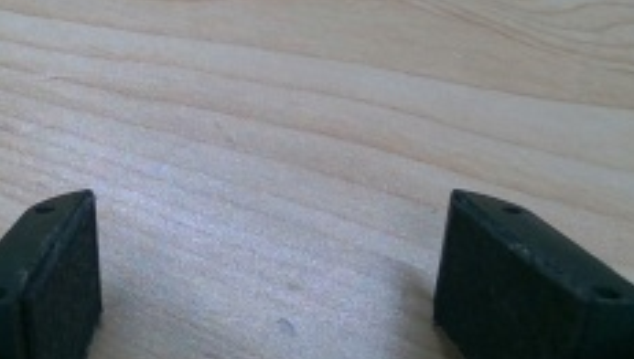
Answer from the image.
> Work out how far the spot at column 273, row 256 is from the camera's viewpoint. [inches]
Approx. 4.5 inches.
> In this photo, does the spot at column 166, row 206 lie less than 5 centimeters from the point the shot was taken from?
No.
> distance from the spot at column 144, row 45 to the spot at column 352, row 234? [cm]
Approx. 6.7 centimeters.
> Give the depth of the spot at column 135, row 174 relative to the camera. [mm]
Approx. 121 millimeters.
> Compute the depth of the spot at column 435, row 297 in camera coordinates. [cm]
Approx. 11.5 centimeters.
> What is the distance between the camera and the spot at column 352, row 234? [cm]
Approx. 12.0 centimeters.
